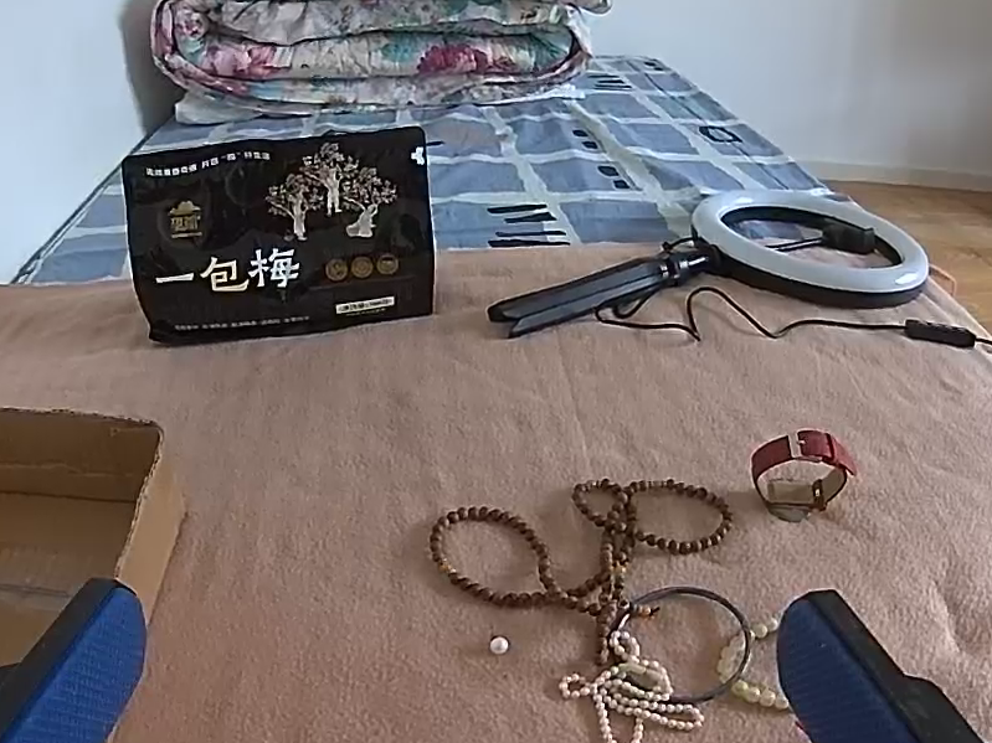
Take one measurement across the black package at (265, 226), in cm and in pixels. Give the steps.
Physical size ≈ 23.3 cm
Endpoints: (130, 236), (429, 215)
Size in the image = √((429 - 130)² + (236 - 215)²) = 300 px
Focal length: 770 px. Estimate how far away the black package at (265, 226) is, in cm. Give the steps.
Distance = focal length · physical size / size in the image = 770 · 23.3 / 300 = 59.8 cm
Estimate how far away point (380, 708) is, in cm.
32.5
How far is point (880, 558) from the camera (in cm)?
38.1
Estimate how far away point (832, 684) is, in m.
0.090
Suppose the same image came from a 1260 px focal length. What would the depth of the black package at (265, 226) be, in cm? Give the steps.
Distance = focal length · physical size / size in the image = 1260 · 23.3 / 300 = 97.9 cm
